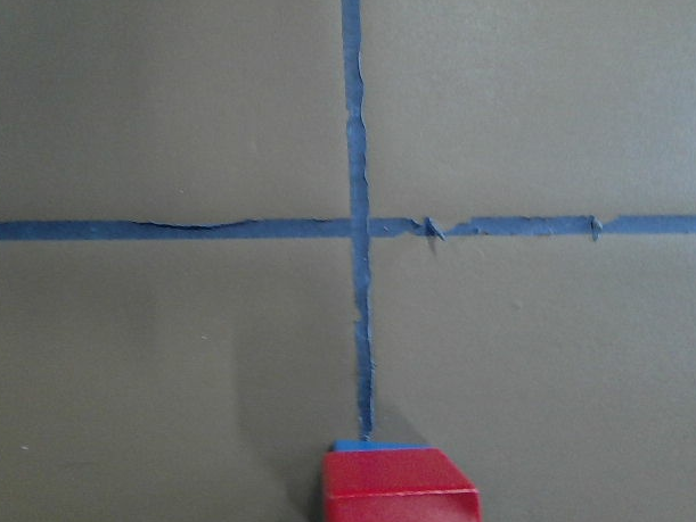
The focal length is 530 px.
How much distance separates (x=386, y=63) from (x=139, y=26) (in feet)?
0.43

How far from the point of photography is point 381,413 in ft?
0.87

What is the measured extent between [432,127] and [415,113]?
0.039 feet

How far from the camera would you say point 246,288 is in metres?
0.27

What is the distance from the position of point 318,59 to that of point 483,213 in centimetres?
11.9

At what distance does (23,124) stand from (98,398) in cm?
14.4

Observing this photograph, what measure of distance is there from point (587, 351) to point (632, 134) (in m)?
0.12

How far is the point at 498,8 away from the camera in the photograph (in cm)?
28.9

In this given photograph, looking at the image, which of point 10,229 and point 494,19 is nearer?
point 10,229

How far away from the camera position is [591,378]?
0.895 feet

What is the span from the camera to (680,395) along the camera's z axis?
10.81 inches

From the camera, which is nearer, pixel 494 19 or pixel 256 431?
pixel 256 431

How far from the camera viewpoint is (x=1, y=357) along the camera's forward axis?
257mm

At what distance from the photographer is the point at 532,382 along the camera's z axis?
27.1cm

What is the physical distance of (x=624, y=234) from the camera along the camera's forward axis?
0.923ft

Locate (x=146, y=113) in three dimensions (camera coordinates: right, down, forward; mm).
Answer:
(-104, -76, 273)

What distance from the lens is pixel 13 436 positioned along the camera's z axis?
0.833ft

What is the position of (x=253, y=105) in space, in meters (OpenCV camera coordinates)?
(-0.049, -0.081, 0.276)

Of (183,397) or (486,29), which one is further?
(486,29)

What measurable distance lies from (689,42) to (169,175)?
293 millimetres

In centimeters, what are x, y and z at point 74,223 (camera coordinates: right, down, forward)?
(-13.7, -1.9, 26.5)
